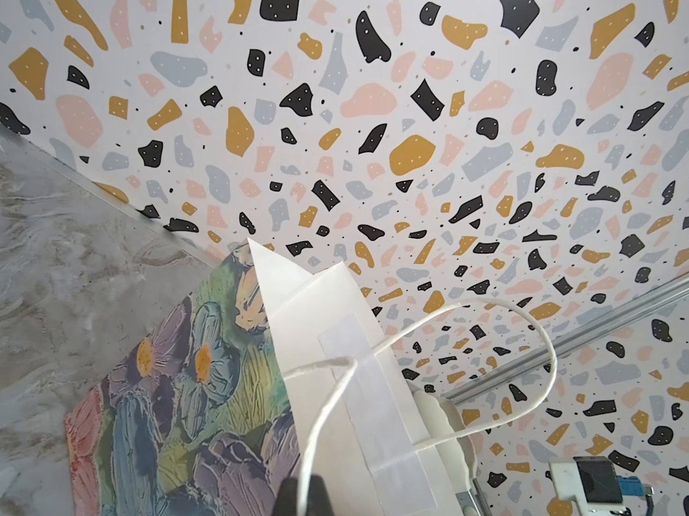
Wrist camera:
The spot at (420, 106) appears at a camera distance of 50.4 centimetres.
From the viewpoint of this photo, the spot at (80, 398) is 30.5 centimetres away.
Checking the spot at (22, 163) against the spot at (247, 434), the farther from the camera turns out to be the spot at (22, 163).
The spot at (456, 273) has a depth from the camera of 71.1 centimetres.
